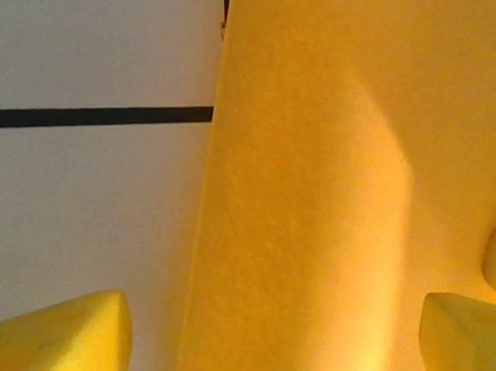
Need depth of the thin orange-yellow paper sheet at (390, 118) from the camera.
approx. 14.9 cm

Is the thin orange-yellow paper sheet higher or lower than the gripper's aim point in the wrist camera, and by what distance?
up 1.1 cm

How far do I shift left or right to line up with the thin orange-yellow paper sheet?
right 3.5 cm

